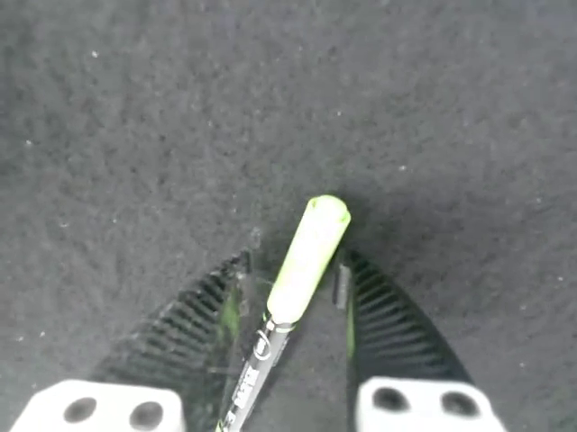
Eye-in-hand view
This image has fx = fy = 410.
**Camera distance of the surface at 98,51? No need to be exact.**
Around 11 centimetres.

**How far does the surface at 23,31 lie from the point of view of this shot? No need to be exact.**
Around 11 centimetres.

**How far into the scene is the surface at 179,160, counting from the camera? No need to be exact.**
Around 12 centimetres.

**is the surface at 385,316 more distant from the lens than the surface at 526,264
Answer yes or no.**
No.

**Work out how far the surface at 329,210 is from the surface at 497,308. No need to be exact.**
Around 7 centimetres.

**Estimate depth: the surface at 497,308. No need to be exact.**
Around 14 centimetres.

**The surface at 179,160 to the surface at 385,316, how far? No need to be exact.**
Around 7 centimetres.

